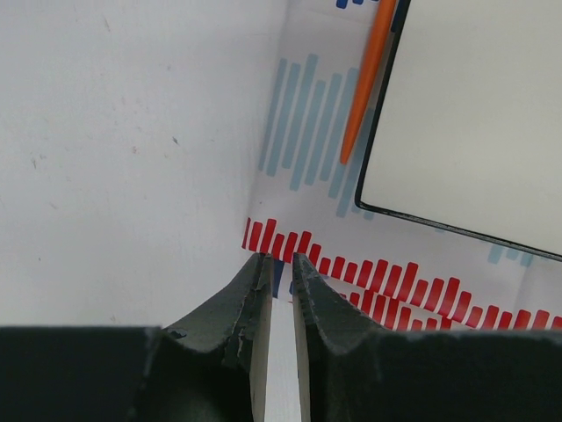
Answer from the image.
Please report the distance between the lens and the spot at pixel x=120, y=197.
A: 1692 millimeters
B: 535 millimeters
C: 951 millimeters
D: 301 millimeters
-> D
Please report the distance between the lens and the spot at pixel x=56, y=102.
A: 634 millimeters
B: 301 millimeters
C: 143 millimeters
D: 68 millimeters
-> B
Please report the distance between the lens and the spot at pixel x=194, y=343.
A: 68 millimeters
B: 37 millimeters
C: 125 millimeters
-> A
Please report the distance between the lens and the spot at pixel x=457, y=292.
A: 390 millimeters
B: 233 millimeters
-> B
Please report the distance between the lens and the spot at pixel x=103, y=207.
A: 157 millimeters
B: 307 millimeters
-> B
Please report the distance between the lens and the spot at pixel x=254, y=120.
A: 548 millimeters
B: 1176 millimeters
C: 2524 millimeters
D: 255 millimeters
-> D
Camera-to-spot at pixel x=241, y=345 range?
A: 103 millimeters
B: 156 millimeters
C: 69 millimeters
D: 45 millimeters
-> C
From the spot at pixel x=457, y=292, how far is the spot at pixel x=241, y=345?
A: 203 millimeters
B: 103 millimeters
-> A
